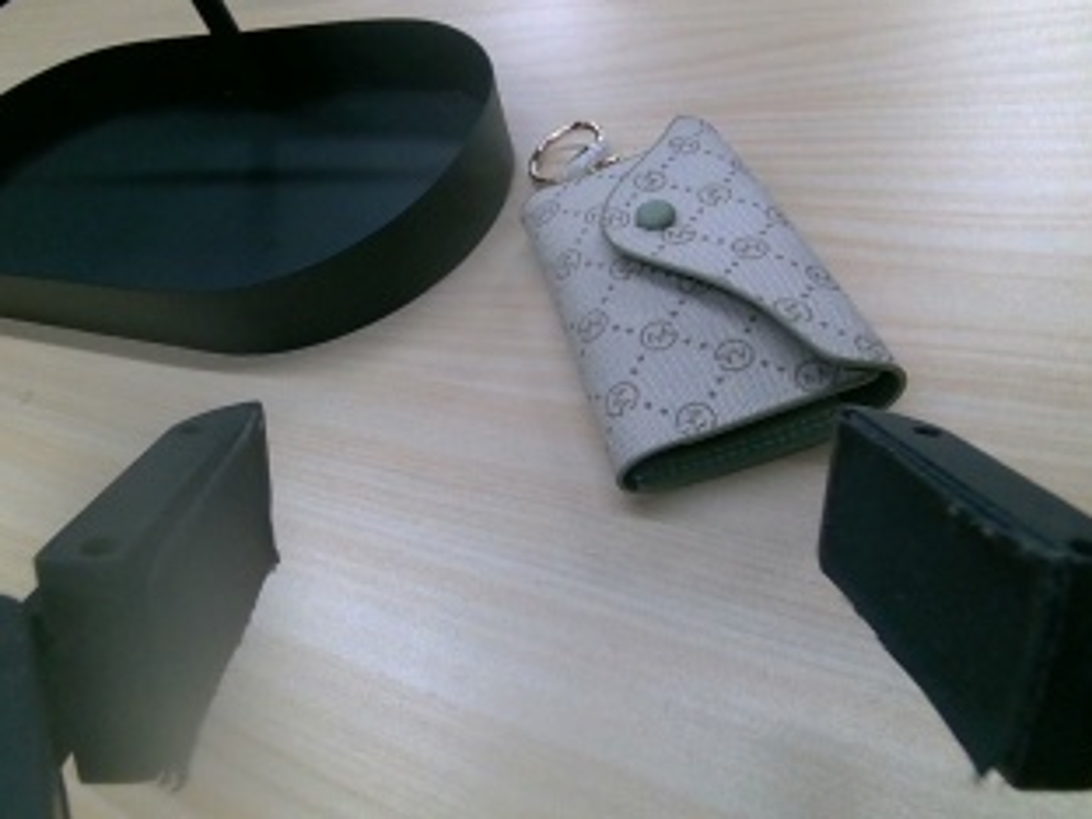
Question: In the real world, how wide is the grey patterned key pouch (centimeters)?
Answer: 6.0 centimeters.

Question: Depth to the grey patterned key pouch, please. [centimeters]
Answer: 17.2 centimeters.

